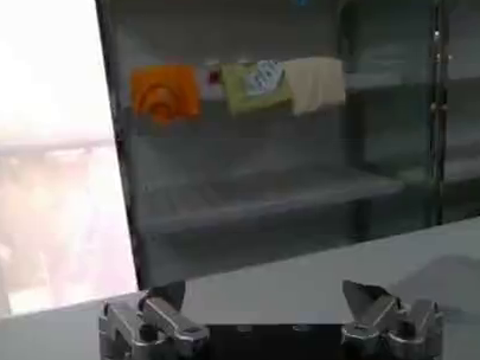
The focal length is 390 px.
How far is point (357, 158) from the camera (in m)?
1.62
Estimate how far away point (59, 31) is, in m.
1.47
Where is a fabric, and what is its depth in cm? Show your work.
Location: (315, 79)
Edge pixels: (311, 57), (319, 108)
Size in pixels = √((319 − 311)² + (108 − 57)²) = 52 px
Real size ≈ 15.3 cm
Distance = focal length × real size / size in pixels = 390 × 15.3 / 52 = 114.8 cm
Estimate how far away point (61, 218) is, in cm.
161.8
